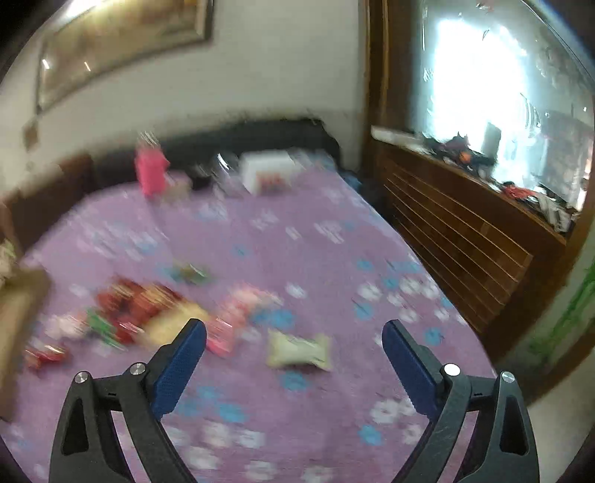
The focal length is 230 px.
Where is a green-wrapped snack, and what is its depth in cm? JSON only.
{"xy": [286, 349], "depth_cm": 20.4}
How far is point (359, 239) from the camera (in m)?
0.371
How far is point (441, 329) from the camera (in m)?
0.223
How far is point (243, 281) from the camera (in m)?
0.296
